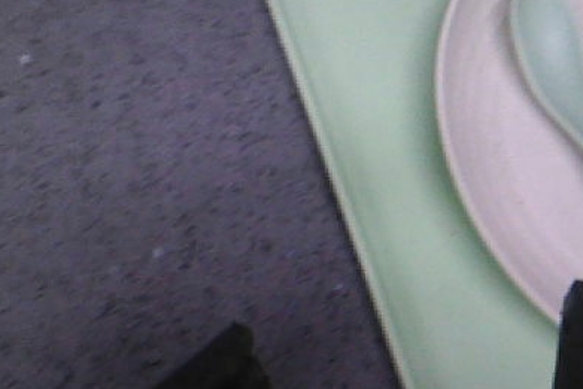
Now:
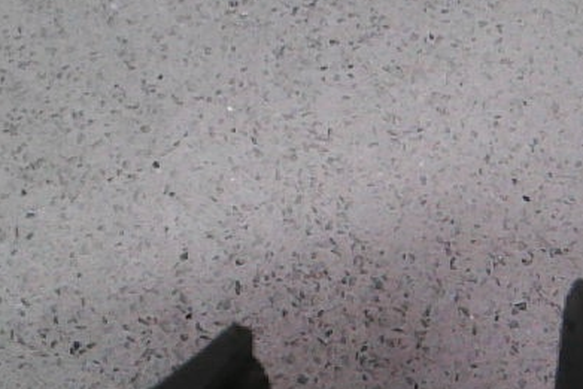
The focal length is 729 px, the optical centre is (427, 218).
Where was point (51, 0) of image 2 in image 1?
out of view
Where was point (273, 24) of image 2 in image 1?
out of view
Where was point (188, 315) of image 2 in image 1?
out of view
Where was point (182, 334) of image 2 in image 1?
out of view
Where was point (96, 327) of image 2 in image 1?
out of view
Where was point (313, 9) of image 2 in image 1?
out of view
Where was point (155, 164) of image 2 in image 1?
out of view
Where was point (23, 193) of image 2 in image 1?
out of view
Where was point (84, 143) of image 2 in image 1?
out of view
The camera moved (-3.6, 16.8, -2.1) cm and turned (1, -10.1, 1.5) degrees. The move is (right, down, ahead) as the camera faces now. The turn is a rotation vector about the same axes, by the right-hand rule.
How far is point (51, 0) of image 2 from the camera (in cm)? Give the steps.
Match in image 1: out of view, so can't triangulate
Estimated depth ~ 25.7 cm
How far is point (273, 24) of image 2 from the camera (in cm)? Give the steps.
Match in image 1: out of view, so can't triangulate
Estimated depth ~ 26.2 cm
